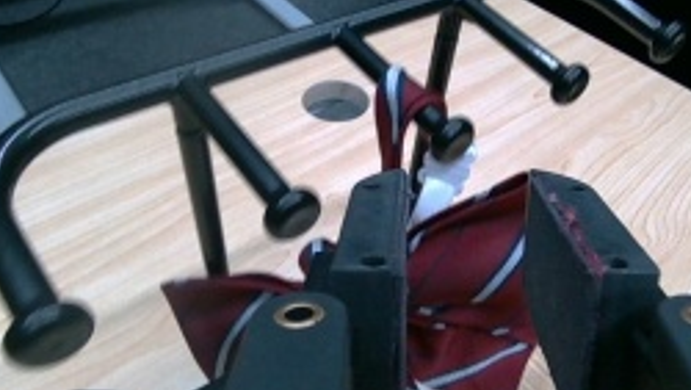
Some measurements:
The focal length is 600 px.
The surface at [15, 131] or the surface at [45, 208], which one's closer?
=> The surface at [15, 131].
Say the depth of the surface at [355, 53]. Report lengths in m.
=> 0.158 m.
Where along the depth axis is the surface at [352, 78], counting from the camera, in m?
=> 0.469 m.
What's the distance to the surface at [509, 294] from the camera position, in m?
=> 0.190 m.
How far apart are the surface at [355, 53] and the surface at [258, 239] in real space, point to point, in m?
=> 0.215 m.
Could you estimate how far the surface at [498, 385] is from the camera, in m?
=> 0.233 m.
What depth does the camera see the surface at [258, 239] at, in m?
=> 0.357 m.
